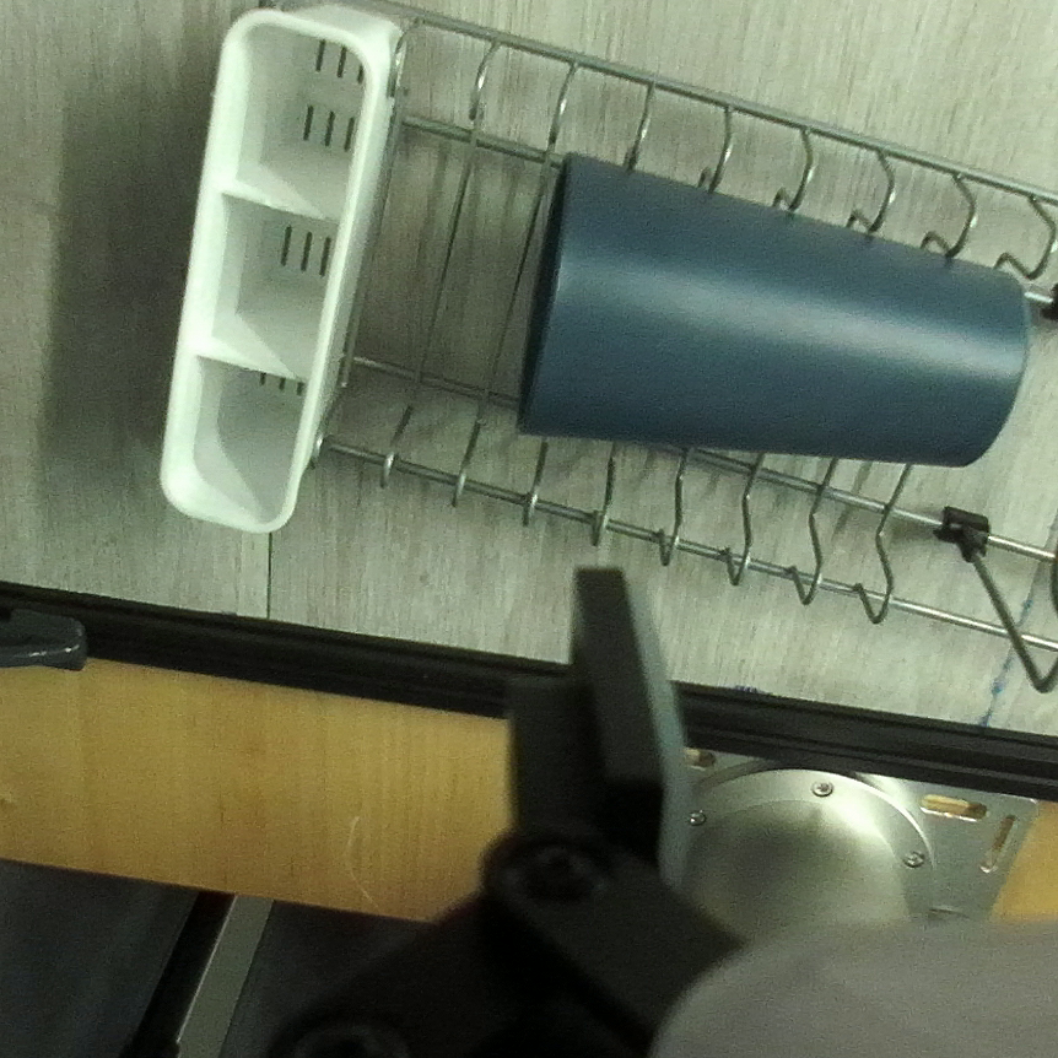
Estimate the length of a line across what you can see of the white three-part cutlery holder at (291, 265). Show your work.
Real span ≈ 5.0 cm
Edge pixels: (189, 251), (358, 279)
Span in pixels = √((358 - 189)² + (279 - 251)²) = 171 px
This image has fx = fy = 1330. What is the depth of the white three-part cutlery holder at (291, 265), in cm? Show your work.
Distance = focal length × real span / span in pixels = 1330 × 5.0 / 171 = 38.9 cm
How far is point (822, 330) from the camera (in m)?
0.401
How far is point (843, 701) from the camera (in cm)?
55.9
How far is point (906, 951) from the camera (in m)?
0.079
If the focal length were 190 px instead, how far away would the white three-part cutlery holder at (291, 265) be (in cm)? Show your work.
Distance = focal length × real span / span in pixels = 190 × 5.0 / 171 = 5.6 cm
